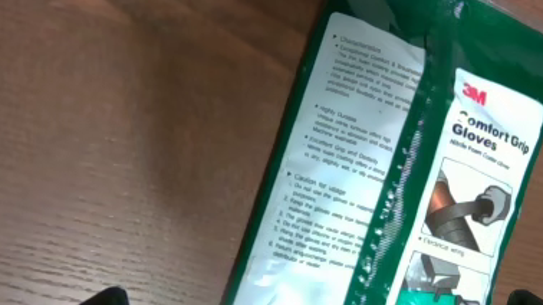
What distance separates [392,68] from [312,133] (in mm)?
52

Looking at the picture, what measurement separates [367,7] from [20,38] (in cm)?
15.6

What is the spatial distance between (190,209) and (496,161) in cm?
15.5

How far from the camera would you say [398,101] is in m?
0.223

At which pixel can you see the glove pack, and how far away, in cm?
[402,236], 21.9 cm

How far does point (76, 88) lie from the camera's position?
0.208 metres

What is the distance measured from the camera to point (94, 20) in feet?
0.691

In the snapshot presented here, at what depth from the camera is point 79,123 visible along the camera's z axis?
208 mm

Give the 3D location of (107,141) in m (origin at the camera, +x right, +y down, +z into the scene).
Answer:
(-0.071, -0.005, 0.210)

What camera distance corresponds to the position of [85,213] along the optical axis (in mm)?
207

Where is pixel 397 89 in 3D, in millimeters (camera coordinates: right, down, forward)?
(62, -30, 223)

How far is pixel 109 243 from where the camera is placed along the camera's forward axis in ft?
0.684

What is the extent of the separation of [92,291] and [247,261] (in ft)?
0.220

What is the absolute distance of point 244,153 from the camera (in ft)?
0.721

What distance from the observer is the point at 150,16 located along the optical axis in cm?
21.5
